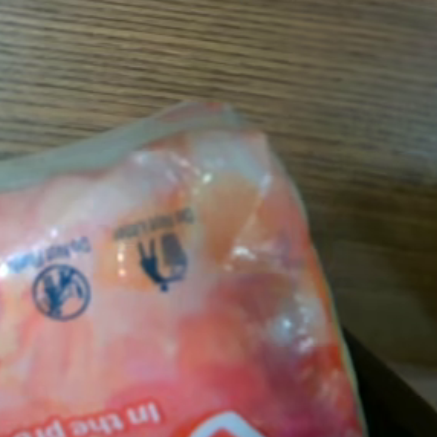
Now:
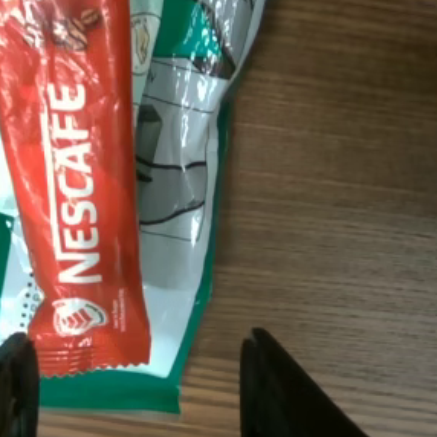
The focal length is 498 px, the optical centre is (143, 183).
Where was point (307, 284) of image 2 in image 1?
out of view
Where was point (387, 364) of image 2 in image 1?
out of view
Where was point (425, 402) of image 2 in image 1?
out of view
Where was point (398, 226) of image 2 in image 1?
out of view
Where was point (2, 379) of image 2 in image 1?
on the gripper
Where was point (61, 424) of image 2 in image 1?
out of view
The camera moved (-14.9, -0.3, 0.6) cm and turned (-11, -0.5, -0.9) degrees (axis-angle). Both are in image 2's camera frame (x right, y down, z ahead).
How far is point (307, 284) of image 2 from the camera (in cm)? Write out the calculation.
In image 1: out of view, so can't triangulate
Estimated depth ~ 17.1 cm
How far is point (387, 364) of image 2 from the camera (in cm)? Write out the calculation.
In image 1: out of view, so can't triangulate
Estimated depth ~ 18.3 cm
